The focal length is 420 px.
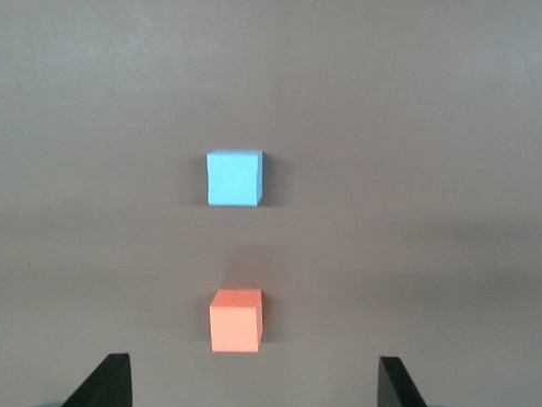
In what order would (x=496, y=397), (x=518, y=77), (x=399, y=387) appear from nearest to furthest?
1. (x=399, y=387)
2. (x=518, y=77)
3. (x=496, y=397)

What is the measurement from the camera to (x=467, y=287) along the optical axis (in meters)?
0.57

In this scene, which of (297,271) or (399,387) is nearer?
(399,387)

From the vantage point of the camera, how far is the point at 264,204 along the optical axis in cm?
56.6

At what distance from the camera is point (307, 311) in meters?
0.59

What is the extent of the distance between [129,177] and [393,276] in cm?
38.2

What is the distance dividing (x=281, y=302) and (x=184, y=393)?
0.21m

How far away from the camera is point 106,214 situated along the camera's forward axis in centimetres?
58.6

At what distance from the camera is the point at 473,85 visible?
1.688ft

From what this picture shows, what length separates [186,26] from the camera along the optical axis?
0.53 meters

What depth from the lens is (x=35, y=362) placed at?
645mm

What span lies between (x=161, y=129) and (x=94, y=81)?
102 mm

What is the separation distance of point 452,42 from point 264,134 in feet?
0.84

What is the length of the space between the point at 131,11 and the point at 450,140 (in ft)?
1.41

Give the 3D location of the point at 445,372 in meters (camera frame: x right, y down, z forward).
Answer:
(0.254, 0.246, 0.599)

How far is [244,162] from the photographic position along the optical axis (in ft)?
1.62

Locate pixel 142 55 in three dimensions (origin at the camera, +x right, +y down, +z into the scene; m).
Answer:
(-0.161, -0.185, 0.538)

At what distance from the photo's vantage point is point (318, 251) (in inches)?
22.61

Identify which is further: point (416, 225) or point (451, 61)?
point (416, 225)

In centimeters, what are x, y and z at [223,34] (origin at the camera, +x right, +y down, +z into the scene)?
(-5.8, -20.8, 52.5)

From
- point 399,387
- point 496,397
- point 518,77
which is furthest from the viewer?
point 496,397

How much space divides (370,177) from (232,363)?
0.34 meters

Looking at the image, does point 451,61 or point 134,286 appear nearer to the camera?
point 451,61
